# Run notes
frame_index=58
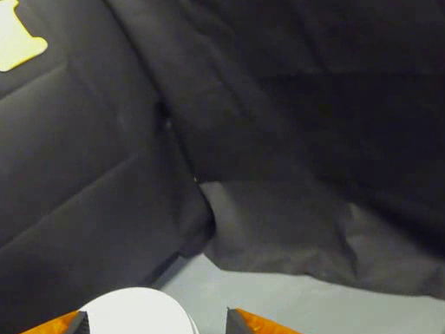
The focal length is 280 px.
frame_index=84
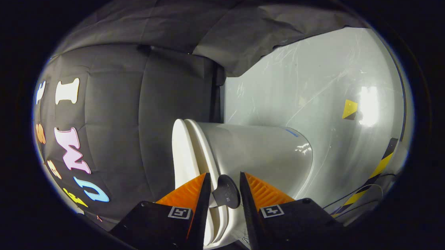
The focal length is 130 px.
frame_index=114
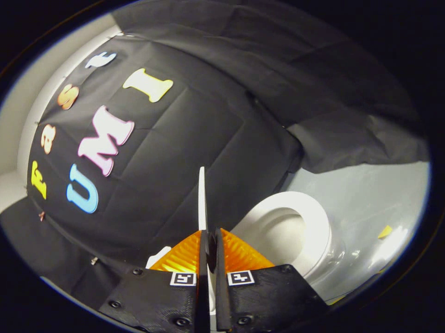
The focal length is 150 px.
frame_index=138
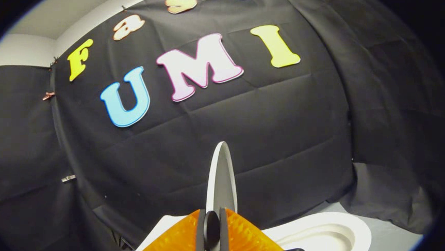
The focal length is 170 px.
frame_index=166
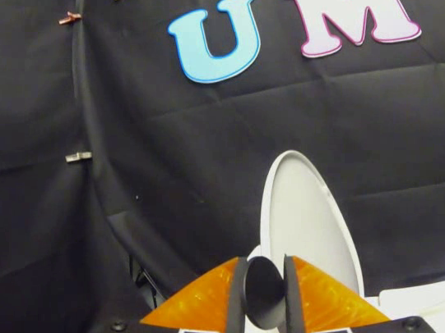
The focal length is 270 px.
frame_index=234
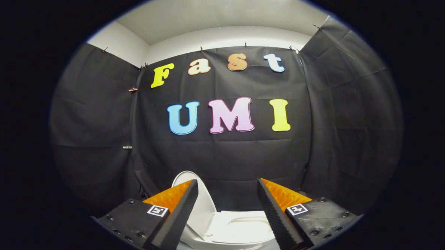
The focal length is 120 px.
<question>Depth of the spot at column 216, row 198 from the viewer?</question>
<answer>0.890 m</answer>
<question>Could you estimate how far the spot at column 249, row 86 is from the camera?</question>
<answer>1.033 m</answer>
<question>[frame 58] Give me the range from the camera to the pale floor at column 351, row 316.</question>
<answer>0.554 m</answer>
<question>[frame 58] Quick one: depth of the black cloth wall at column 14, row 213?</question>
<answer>0.589 m</answer>
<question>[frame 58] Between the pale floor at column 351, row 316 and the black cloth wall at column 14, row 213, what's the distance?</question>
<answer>0.918 m</answer>
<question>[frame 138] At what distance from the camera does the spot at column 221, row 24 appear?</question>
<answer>0.777 m</answer>
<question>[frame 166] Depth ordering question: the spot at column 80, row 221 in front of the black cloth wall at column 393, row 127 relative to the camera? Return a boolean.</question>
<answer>false</answer>
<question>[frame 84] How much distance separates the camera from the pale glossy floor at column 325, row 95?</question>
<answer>0.223 m</answer>
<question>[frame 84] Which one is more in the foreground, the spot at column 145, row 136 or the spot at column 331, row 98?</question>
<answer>the spot at column 331, row 98</answer>
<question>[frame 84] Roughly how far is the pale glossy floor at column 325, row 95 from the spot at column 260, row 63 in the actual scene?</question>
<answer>0.322 m</answer>
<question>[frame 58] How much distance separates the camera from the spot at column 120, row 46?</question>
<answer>0.763 m</answer>
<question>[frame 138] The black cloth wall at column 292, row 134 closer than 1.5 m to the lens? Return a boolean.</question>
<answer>true</answer>
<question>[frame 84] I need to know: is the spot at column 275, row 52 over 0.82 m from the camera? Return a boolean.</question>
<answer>false</answer>
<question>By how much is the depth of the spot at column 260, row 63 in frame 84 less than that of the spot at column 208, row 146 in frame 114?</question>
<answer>0.277 m</answer>
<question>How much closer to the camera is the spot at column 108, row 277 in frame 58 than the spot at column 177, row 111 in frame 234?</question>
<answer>0.302 m</answer>
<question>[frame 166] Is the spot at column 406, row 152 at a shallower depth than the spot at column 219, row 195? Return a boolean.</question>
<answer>true</answer>
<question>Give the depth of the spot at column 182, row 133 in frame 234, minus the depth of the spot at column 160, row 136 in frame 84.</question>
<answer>0.370 m</answer>
